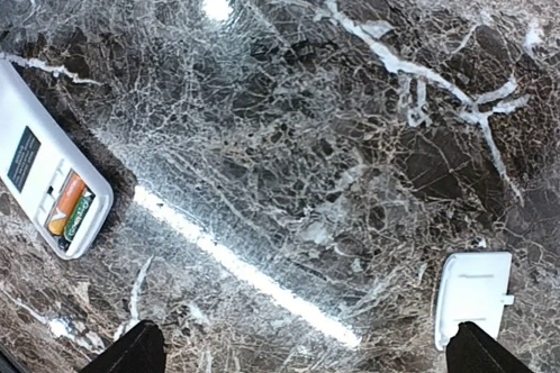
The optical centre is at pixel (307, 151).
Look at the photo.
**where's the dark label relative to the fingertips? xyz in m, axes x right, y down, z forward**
[-0.154, -0.054, 0.082]

